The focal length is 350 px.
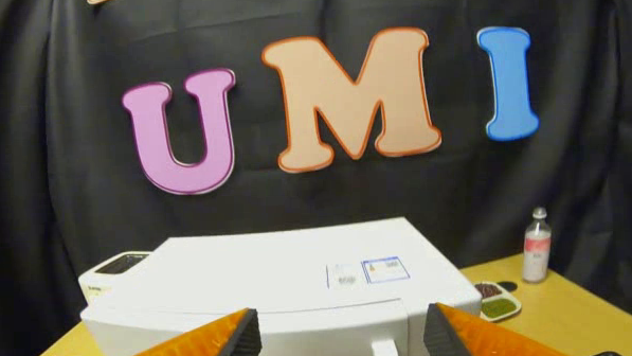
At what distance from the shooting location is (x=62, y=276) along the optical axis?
0.730m

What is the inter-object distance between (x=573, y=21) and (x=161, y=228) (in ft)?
3.974

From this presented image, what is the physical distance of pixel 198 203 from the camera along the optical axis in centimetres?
72.7

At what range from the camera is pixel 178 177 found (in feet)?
2.361

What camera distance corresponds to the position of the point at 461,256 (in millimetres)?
739

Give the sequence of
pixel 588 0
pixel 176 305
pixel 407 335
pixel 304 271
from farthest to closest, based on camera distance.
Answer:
pixel 588 0
pixel 304 271
pixel 176 305
pixel 407 335

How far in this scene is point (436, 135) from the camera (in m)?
0.680

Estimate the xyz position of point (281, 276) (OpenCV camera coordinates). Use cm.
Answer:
(-4.0, 12.6, 36.8)

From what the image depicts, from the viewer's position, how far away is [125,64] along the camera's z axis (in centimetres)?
68.2

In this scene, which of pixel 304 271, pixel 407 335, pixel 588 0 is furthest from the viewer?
pixel 588 0

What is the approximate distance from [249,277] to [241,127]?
0.414m

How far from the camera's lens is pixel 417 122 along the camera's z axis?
67.5cm

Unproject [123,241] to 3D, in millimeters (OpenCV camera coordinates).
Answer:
(-496, 188, 759)

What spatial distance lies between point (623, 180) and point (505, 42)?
544 mm

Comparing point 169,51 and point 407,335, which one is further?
point 169,51

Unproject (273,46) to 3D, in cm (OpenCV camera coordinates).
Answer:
(-9.2, -31.4, 66.2)

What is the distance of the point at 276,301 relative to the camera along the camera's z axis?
0.309m

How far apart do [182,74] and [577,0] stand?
1.047 meters

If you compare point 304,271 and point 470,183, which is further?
point 470,183

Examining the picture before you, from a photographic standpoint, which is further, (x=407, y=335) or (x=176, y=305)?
(x=176, y=305)

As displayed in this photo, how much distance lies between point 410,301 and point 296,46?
590 millimetres

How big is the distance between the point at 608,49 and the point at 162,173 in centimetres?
122.1

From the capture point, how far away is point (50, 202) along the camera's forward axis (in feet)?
2.386
